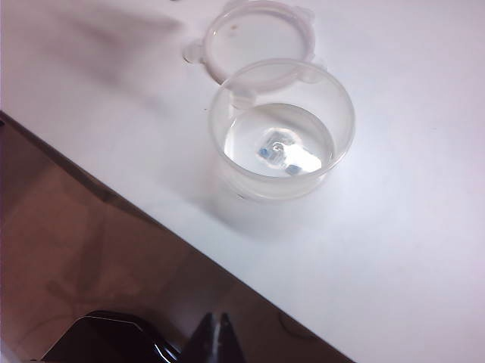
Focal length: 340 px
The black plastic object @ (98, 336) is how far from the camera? 39.0 inches
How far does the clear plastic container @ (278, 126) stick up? 3.2 inches
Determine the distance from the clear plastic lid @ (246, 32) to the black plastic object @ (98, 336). 36.4 inches
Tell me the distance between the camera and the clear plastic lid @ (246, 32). 20.2 inches
